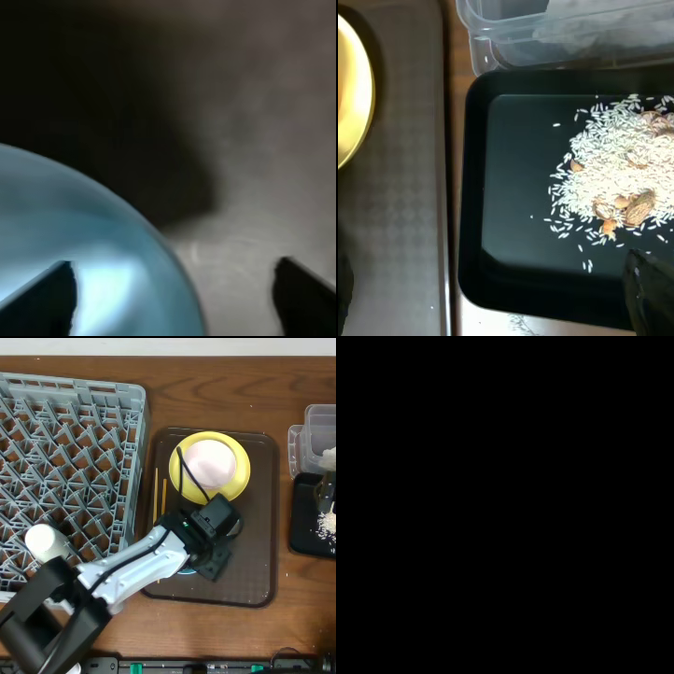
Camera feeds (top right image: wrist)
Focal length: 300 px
What advance is still needed to bring the fingertips level with the black tray at <503, 187>? [mm] Return JSON.
Answer: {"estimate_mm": 167}
Left/right offset of the black tray at <503, 187> with respect to the end effector? [mm] Return JSON. Positive means right.
Answer: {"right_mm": 18}
